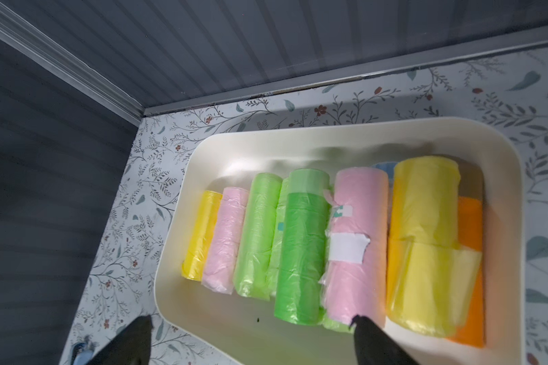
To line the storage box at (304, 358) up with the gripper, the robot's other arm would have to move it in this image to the left.
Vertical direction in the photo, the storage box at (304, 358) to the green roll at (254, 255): up.
